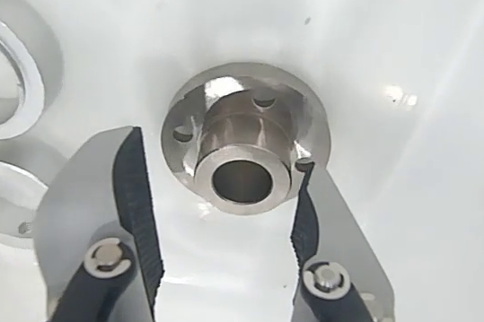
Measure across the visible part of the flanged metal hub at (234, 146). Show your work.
Physical size ≈ 4.6 cm
Opposite edges: (193, 192), (297, 78)
Size in pixels = √((297 - 193)² + (192 - 78)²) = 154 px
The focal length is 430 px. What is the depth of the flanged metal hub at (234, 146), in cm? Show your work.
Depth = focal length × physical size / size in pixels = 430 × 4.6 / 154 = 12.8 cm
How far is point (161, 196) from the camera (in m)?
0.171
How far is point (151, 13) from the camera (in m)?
0.123
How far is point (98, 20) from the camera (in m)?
0.125
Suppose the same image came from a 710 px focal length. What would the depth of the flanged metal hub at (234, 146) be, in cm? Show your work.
Depth = focal length × physical size / size in pixels = 710 × 4.6 / 154 = 21.2 cm
